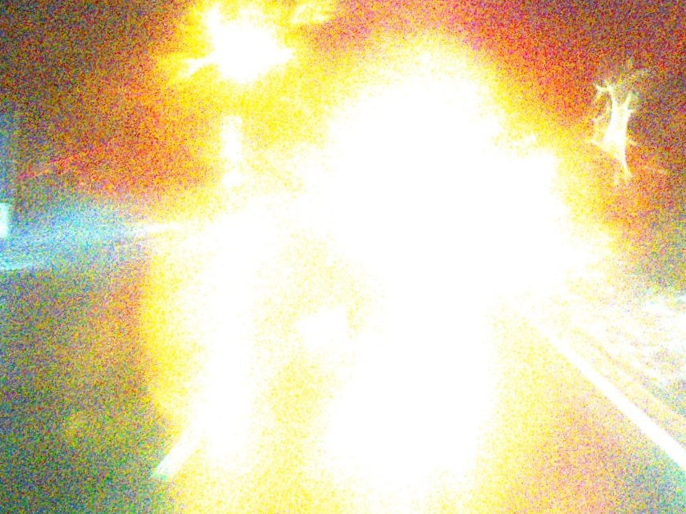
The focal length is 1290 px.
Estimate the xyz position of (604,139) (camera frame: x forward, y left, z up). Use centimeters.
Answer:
(4556, -932, 398)

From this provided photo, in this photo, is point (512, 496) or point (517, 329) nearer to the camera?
point (512, 496)

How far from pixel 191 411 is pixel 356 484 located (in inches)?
89.7

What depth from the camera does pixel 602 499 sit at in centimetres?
663

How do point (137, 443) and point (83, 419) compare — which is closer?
point (137, 443)

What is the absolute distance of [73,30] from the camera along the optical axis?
1660 inches

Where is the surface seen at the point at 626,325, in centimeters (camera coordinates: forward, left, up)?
(1412, -311, -72)

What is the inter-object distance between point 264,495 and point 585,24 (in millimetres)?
64029

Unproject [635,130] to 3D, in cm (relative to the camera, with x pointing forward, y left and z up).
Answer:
(4314, -988, 405)

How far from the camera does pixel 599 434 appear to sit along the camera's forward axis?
27.4ft

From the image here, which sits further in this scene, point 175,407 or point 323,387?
point 323,387

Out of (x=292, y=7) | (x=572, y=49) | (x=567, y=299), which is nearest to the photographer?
(x=567, y=299)

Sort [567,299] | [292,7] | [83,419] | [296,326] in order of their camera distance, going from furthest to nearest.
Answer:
[292,7] > [567,299] > [296,326] > [83,419]

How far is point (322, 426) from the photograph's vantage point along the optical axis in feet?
28.1

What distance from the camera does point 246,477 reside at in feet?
23.0

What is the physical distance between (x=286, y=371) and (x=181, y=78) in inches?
1385

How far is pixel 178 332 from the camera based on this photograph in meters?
13.9

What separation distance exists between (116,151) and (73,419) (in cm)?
4007

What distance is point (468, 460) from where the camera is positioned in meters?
7.56

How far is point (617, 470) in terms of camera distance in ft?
23.7

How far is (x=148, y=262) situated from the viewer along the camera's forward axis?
25341mm

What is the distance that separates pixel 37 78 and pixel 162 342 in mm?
32271

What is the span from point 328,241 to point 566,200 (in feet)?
97.0
